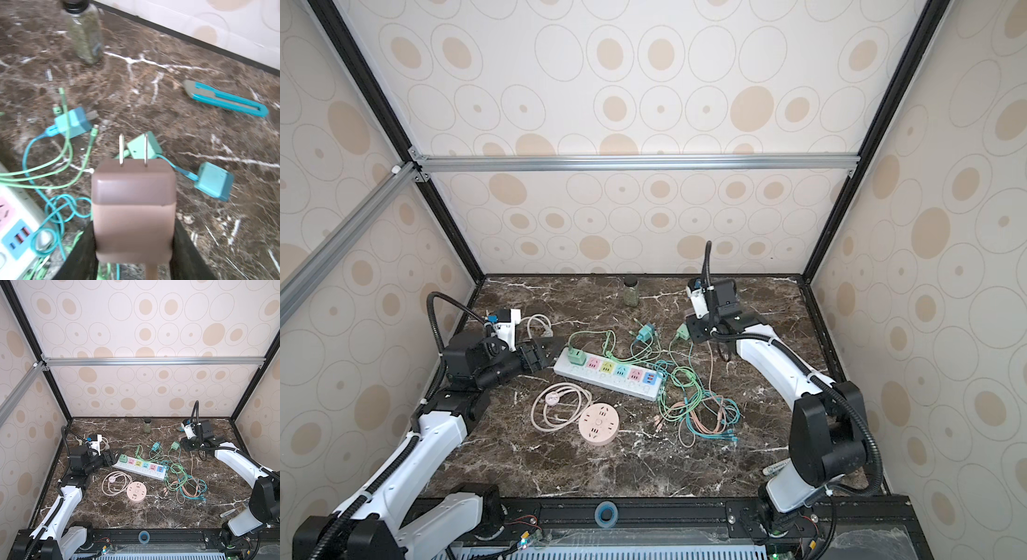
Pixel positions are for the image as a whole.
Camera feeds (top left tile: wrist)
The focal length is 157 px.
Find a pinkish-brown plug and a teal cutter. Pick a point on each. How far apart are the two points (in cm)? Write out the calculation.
Pinkish-brown plug: at (133, 205), depth ≈ 7.3 cm
Teal cutter: at (225, 99), depth ≈ 28.9 cm
Gap in the image plane ≈ 19.4 cm
Depth gap = 28.9 - 7.3 = 21.6 cm
Distance = √(gap in the image plane² + depth gap²) = √(19.4² + 21.6²) = 29.0 cm
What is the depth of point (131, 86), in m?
0.303
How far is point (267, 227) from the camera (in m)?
0.242
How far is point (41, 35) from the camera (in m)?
0.331
